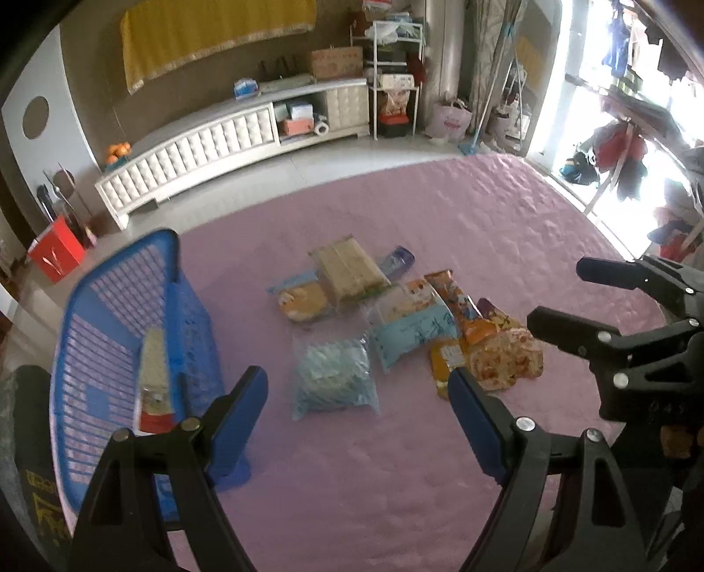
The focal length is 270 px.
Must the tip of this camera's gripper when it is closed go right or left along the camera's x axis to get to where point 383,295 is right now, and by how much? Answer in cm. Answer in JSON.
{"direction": "right", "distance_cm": 2.9}

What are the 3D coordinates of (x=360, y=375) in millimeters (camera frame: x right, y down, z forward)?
(4, 69, 224)

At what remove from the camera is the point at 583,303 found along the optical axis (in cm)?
28.5

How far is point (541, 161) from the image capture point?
4.277 ft

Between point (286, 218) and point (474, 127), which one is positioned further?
point (474, 127)

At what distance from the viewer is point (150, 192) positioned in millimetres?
1091

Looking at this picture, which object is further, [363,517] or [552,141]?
[552,141]

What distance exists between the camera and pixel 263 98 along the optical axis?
1039 mm

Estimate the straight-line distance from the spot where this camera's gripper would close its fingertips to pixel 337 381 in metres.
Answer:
0.101

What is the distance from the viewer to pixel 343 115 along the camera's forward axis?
4.301 feet

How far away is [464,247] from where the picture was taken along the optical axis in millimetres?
347

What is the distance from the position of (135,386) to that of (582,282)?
64.2cm

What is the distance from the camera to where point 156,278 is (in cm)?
23.4

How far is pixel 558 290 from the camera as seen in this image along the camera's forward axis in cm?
30.0

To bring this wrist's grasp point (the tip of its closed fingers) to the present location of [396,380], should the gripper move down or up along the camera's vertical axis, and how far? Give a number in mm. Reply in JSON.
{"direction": "down", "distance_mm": 47}

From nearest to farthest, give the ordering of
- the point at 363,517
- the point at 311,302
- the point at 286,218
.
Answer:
1. the point at 363,517
2. the point at 311,302
3. the point at 286,218

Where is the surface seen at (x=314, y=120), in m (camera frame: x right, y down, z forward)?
(-0.229, -0.986, 1.284)

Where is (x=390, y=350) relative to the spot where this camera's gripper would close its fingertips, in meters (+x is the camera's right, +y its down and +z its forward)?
(0.032, 0.015, 0.109)

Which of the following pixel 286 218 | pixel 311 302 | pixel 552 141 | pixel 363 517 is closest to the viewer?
pixel 363 517

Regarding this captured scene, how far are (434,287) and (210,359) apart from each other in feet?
0.833

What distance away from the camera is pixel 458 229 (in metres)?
0.367

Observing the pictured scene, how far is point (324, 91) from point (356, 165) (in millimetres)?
482

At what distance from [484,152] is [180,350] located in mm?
1756

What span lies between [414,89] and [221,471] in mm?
1774

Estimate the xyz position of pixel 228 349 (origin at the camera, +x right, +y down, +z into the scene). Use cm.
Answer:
(-14.0, 6.0, 27.1)

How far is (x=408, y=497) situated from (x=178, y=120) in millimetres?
1811

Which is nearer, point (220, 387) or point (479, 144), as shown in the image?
point (220, 387)
